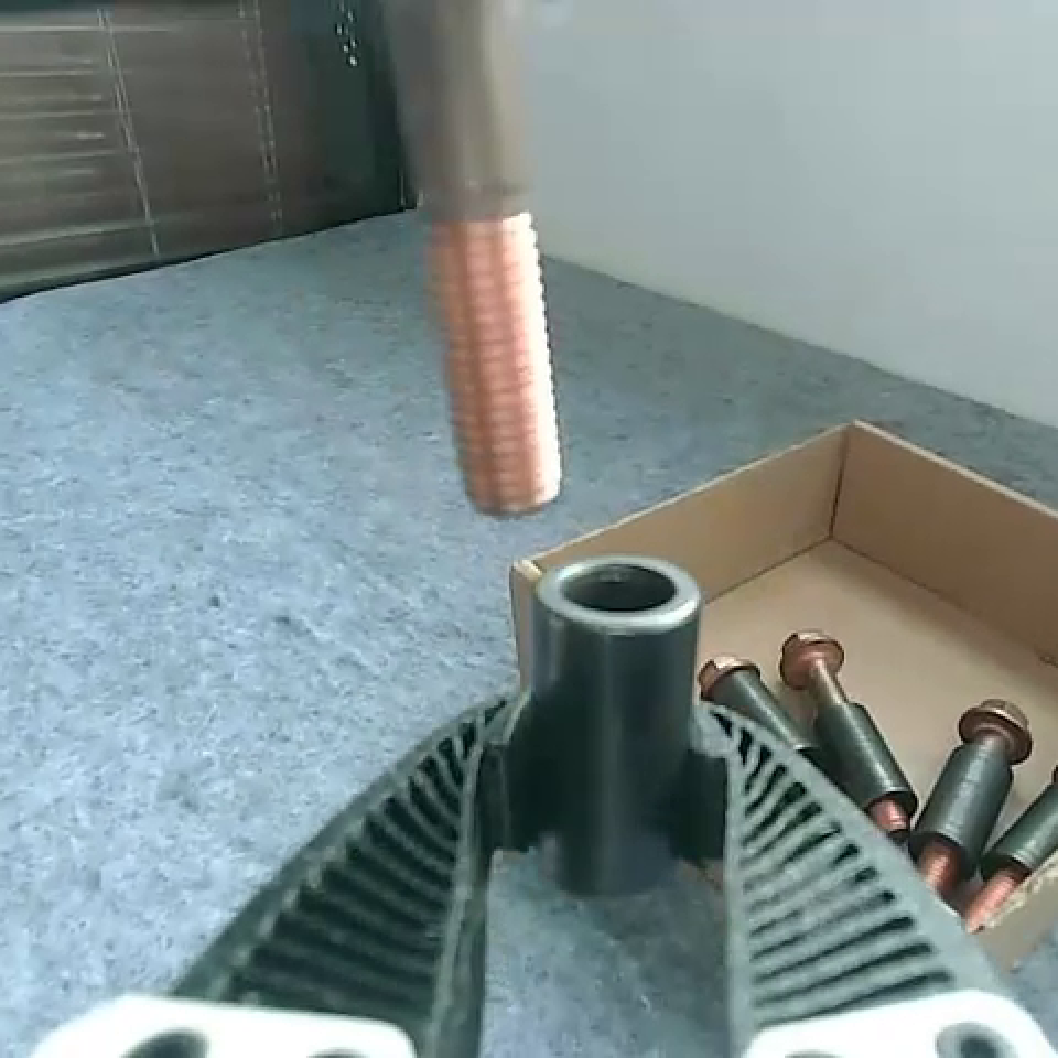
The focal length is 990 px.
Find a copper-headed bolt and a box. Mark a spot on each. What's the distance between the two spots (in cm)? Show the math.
Copper-headed bolt: pixel (860, 765), depth ≈ 26.9 cm
Box: pixel (959, 589), depth ≈ 35.0 cm
Offset in the image plane ≈ 6.6 cm
Depth offset = 35.0 - 26.9 = 8.1 cm
Total distance = √(offset in the image plane² + depth offset²) = √(6.6² + 8.1²) = 10.4 cm
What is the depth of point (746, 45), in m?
0.51
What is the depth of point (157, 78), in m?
0.60
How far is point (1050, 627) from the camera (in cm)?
32.8
